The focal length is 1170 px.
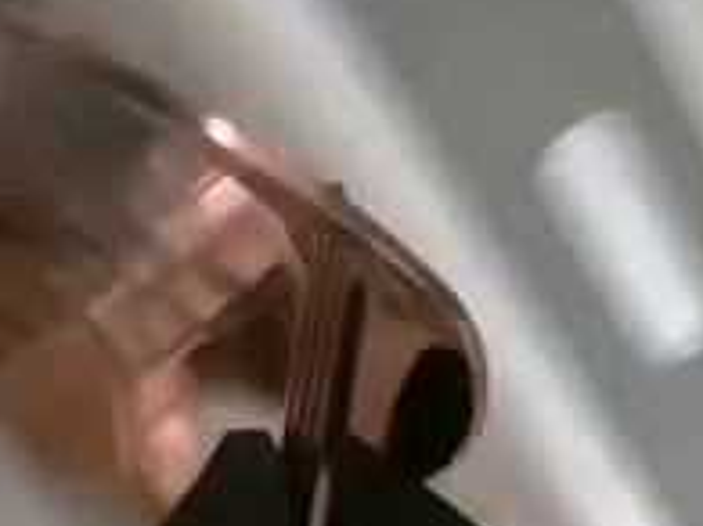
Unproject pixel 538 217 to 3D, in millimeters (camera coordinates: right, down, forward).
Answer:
(25, -6, 166)

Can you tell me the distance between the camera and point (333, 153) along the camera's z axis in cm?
15.1

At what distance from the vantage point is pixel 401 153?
15.5 centimetres

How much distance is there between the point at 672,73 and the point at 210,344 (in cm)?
7.4

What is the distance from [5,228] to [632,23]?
86 millimetres

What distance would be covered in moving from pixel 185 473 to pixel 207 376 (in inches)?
0.53

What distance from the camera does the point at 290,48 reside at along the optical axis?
144mm

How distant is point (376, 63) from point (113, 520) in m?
0.067

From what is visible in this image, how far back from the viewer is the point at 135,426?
0.460 ft

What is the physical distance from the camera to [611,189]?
0.168 meters

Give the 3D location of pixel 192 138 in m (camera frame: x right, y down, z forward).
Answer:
(-0.018, -0.014, 0.133)

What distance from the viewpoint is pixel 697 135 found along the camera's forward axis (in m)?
0.170

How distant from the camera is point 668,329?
7.08 inches

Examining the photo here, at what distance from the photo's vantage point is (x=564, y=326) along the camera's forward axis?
0.570 feet

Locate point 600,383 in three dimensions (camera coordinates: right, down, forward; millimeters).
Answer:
(36, 18, 179)

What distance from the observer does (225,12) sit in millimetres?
140
